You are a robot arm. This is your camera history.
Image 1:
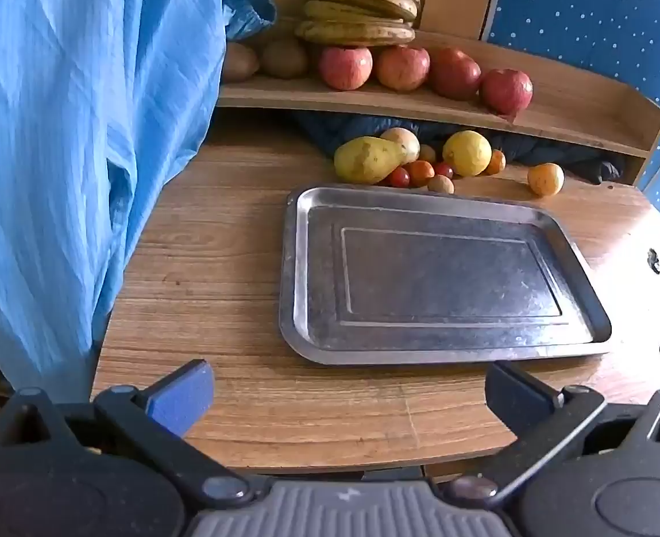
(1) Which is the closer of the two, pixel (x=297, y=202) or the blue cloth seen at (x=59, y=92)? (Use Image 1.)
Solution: The blue cloth seen at (x=59, y=92).
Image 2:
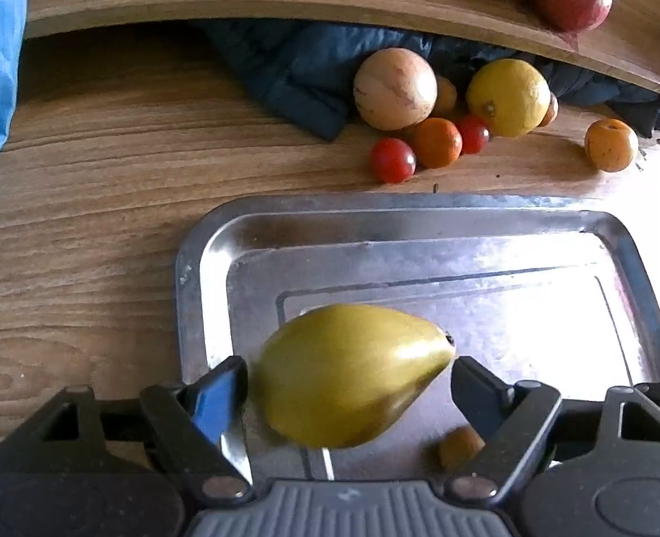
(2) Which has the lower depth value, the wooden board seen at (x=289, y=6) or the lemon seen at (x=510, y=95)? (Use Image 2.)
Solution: The wooden board.
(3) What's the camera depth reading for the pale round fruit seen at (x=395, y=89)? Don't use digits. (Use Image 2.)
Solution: Twenty-one centimetres.
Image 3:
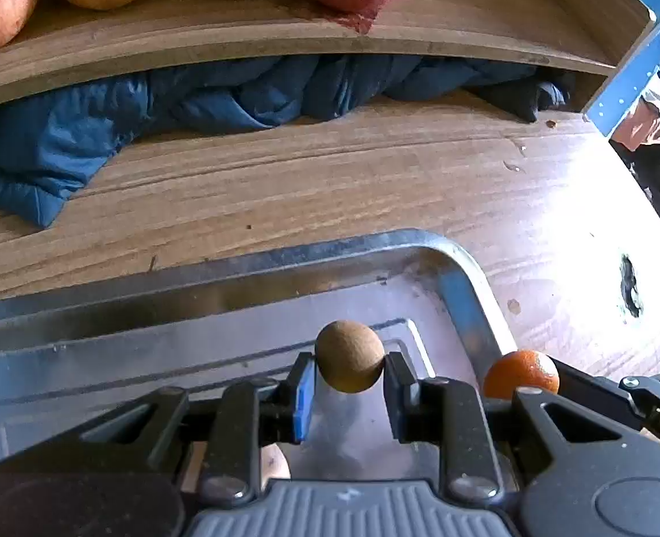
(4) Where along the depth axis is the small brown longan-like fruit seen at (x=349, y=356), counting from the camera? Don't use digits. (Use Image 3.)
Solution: Thirteen centimetres.
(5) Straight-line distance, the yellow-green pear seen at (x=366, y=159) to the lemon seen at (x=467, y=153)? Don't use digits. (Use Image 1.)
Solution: Twelve centimetres.
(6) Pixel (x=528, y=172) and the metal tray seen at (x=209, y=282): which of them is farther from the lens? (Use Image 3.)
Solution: Pixel (x=528, y=172).
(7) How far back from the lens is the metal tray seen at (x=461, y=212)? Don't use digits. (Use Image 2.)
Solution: Twenty-one centimetres.
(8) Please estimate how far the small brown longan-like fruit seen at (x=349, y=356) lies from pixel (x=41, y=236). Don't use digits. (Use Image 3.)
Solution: Seventeen centimetres.
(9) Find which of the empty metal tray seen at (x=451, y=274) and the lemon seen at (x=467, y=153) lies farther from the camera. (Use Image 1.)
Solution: The lemon.
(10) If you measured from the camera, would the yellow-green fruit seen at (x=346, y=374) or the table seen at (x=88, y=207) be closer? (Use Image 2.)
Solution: The yellow-green fruit.
